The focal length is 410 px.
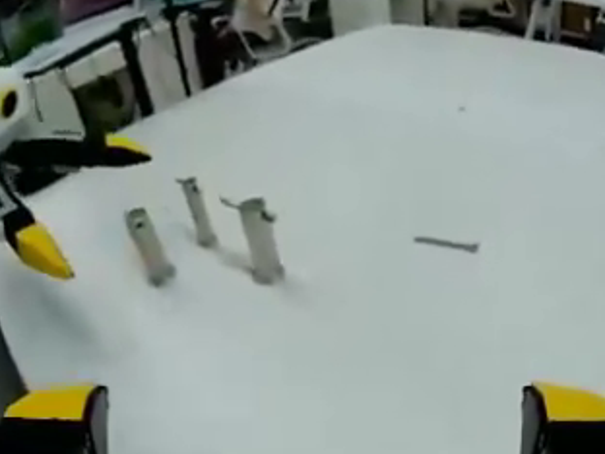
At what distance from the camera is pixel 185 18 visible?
2026mm

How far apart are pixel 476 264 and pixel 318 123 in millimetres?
324

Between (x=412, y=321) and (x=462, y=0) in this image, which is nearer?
(x=412, y=321)

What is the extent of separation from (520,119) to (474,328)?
36.9 cm

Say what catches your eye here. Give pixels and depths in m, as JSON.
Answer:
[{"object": "loose cotter pin", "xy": [445, 243], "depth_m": 0.318}]

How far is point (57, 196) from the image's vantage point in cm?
48.6

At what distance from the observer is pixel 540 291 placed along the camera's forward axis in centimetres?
25.9

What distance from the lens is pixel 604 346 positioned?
210 mm

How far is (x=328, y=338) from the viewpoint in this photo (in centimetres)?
26.1

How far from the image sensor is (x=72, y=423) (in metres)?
0.08

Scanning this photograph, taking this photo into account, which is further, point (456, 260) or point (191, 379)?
point (456, 260)

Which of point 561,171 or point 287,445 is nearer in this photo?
point 287,445

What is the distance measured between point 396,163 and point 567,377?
28.7cm

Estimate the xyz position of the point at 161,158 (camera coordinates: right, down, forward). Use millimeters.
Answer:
(-191, -92, 530)

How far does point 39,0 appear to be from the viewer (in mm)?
4009

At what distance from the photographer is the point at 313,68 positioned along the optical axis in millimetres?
784

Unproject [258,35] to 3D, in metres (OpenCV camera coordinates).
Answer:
(-0.277, -1.204, 2.392)

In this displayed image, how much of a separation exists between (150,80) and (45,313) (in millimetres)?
2072
